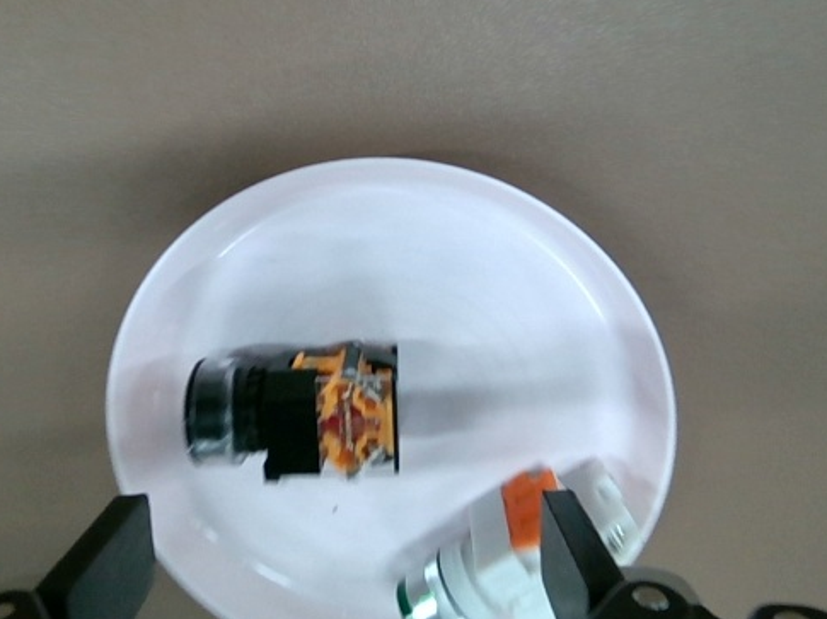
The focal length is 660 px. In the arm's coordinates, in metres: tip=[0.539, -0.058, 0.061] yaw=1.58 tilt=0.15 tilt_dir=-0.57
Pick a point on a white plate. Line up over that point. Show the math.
White plate: at (534, 362)
Where the gripper would land: (363, 426)
Gap right in the picture ≈ 0.054 m
Gap up in the picture ≈ 0.013 m
Picture right, in the arm's axes = (cos(yaw), sin(yaw)) = (cos(1.58), sin(1.58)) = (-0.009, 1.000)
Picture up, in the arm's axes = (-sin(yaw), cos(yaw)) = (-1.000, -0.009)
Move = gap right * picture right + gap up * picture up = 0.054 * (-0.009, 1.000) + 0.013 * (-1.000, -0.009) = (-0.013, 0.054) m
New position = tip + move = (0.539, -0.058) + (-0.013, 0.054) = (0.526, -0.004) m
Distance to move = sqrt((-0.013)^2 + 0.054^2) = 0.056 m
Lined up already (within 0.02 m)? 0.056 >= 0.02, so no
